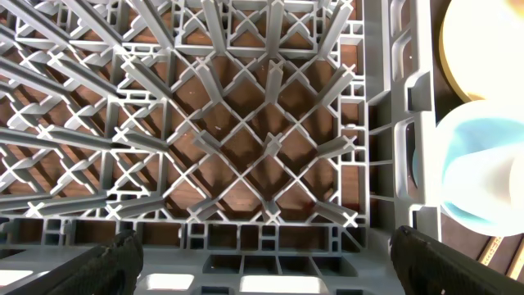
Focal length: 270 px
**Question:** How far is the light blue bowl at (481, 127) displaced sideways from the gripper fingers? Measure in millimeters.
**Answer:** Right: 201 mm

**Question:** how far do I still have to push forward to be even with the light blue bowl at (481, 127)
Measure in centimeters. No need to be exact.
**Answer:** Around 16 cm

